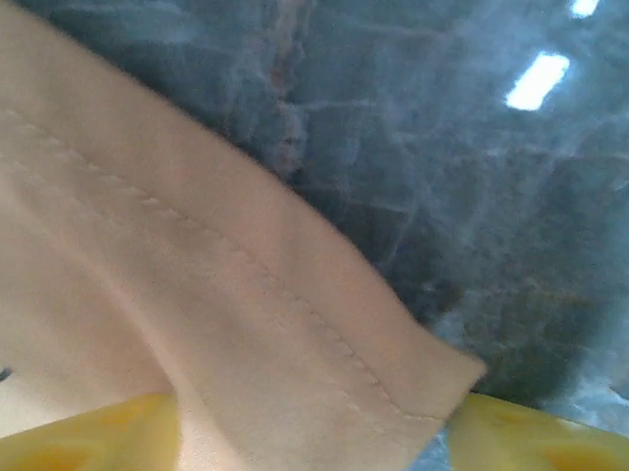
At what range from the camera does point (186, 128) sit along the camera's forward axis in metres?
0.061

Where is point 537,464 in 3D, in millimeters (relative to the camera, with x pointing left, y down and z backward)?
(-31, 32, -64)

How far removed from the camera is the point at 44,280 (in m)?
0.077

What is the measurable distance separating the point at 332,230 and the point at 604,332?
0.051 m

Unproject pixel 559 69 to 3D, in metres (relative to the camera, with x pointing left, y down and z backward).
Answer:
(-0.029, -0.020, -0.054)

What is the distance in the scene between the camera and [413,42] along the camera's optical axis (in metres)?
0.054

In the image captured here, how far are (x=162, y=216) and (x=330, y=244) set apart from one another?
25 millimetres

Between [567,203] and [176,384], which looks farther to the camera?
[176,384]

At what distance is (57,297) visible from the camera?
79mm

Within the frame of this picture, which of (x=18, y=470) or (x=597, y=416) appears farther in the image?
(x=597, y=416)

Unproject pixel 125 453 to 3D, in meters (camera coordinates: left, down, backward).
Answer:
(0.029, 0.033, -0.068)

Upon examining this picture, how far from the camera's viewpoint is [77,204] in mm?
66

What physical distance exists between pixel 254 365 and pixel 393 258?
0.099 ft

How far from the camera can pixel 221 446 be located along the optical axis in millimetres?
91

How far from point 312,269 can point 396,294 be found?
0.016m

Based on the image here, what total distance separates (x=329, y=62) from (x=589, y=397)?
0.079m

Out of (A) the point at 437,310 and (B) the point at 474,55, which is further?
(A) the point at 437,310

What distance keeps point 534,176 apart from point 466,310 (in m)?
0.026

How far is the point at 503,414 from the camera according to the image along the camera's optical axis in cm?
7.9

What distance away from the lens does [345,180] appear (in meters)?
0.065

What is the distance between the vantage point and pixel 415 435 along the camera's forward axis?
83 millimetres
